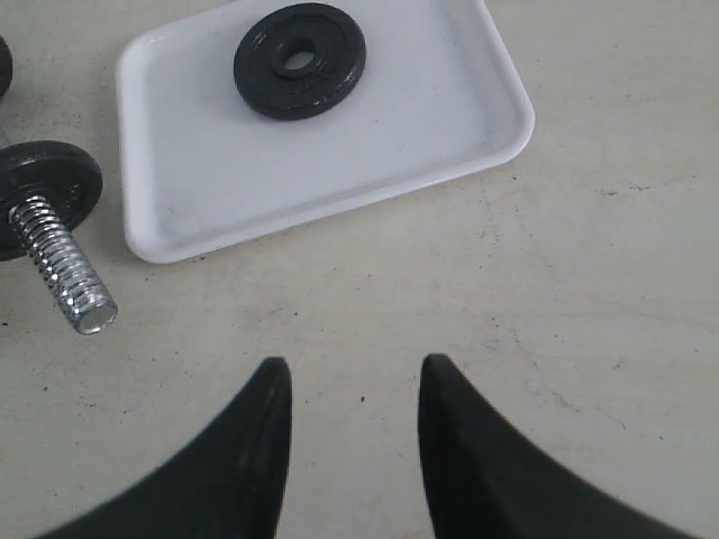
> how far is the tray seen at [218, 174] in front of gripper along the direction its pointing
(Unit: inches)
Around 10.2 inches forward.
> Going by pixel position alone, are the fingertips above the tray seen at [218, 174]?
No.
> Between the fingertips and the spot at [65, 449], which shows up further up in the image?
The fingertips are further up in the image.
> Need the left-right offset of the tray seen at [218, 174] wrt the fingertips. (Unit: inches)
Should be 3.5 inches left.
